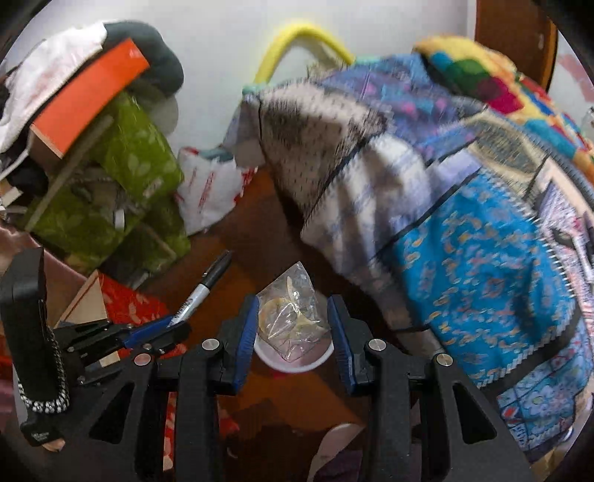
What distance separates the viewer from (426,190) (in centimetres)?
22.0

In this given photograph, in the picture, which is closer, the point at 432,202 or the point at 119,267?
the point at 432,202

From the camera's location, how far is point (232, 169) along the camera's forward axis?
2.472ft

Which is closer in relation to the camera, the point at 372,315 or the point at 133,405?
the point at 133,405

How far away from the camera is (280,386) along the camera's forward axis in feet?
1.760

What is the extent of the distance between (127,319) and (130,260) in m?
0.278

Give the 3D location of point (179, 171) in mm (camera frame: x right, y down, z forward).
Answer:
(-270, -180, 491)

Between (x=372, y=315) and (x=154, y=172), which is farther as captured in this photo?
(x=372, y=315)

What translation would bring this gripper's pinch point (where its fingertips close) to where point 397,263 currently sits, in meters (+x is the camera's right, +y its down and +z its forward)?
(0.123, -0.015, 0.115)

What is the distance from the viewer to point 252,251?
745 millimetres

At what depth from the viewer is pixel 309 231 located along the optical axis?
1.047ft

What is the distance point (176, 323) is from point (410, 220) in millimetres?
257

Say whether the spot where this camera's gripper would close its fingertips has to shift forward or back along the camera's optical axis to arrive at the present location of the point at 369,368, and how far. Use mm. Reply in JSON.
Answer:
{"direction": "back", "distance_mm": 60}

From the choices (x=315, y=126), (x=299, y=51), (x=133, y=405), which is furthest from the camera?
(x=299, y=51)

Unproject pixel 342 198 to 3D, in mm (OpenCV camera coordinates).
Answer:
(62, -55, 264)

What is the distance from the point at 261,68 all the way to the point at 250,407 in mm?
1219

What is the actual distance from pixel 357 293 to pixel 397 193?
1.455ft

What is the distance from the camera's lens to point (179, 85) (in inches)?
22.30

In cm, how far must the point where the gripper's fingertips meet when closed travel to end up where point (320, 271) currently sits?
55.0

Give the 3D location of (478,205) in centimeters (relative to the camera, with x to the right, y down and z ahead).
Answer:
(21.2, -4.5, 19.0)

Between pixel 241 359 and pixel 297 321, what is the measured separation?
0.144 ft

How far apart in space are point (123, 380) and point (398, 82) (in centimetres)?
50.1

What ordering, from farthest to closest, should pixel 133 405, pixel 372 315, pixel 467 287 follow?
pixel 372 315, pixel 467 287, pixel 133 405

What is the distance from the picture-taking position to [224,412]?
1.650 ft

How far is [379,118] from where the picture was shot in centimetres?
22.9

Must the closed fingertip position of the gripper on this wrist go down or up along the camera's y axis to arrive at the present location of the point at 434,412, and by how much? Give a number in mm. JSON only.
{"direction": "down", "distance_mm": 18}

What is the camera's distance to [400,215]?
232 mm
